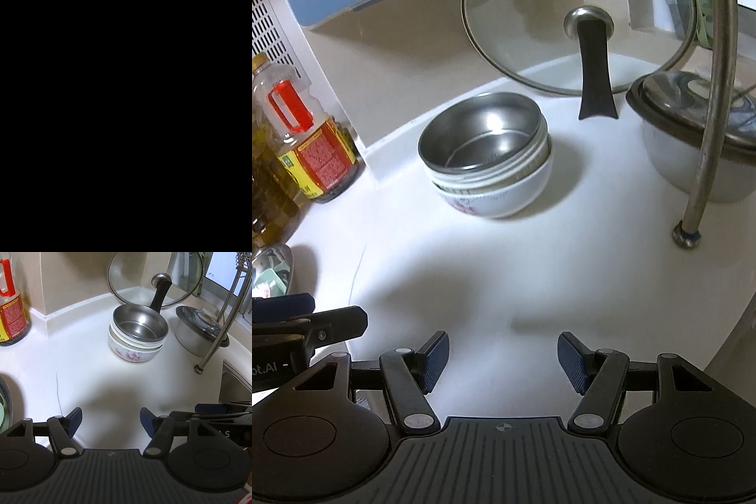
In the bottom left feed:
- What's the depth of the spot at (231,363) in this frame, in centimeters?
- 45 centimeters or so.
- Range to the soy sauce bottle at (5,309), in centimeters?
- Roughly 21 centimeters from the viewpoint.
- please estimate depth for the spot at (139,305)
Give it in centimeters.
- I'd say 29 centimeters.
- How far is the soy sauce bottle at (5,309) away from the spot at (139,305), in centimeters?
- 31 centimeters or so.
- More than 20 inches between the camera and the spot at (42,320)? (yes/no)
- No
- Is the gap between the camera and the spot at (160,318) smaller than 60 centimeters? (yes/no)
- Yes
